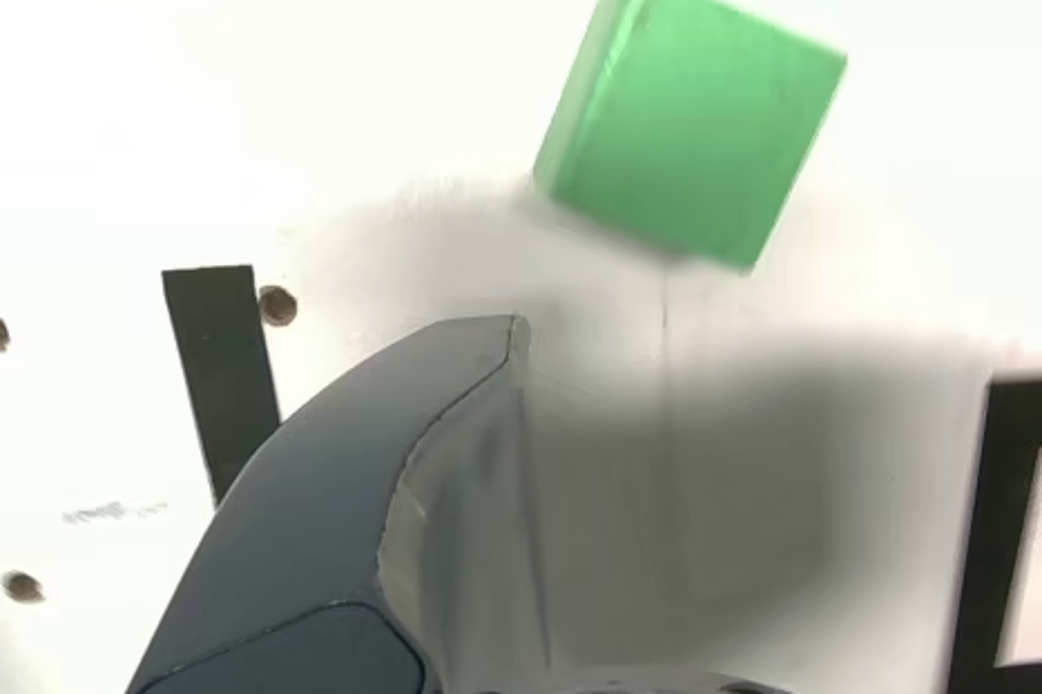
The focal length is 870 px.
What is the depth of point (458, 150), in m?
0.184
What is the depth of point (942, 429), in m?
0.217
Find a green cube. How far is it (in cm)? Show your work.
Position in the image: (703, 126)
Opposite edges: (633, 241), (733, 7)
Size in pixels = sqrt((733 - 633)^2 + (241 - 7)^2) = 254 px
Actual size: about 4.1 cm
Depth = focal length * actual size / size in pixels = 870 * 4.1 / 254 = 14.0 cm
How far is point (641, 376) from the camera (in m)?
0.206
